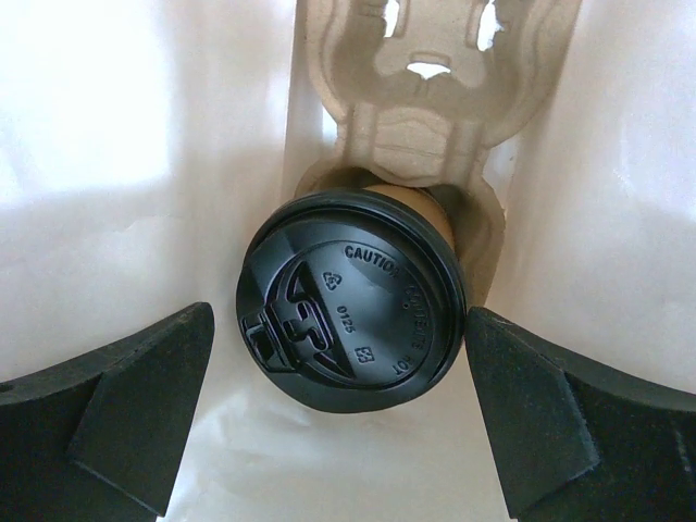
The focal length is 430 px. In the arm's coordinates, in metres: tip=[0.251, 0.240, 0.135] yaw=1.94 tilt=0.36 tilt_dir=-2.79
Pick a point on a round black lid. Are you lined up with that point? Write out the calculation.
Round black lid: at (351, 305)
Where the gripper would land: (337, 313)
Gap right in the picture ≈ 0.004 m
Gap up in the picture ≈ 0.017 m
Picture right, in the arm's axes = (cos(yaw), sin(yaw)) = (cos(1.94), sin(1.94)) = (-0.361, 0.933)
Picture up, in the arm's axes = (-sin(yaw), cos(yaw)) = (-0.933, -0.361)
Move = gap right × picture right + gap up × picture up = 0.004 × (-0.361, 0.933) + 0.017 × (-0.933, -0.361) = (-0.017, -0.002) m
Target = tip + move = (0.251, 0.240) + (-0.017, -0.002) = (0.234, 0.238) m
Length of the move = √((-0.017)² + (-0.002)²) = 0.017 m
Lined up (within 0.02 m)? 0.017 < 0.02, so yes
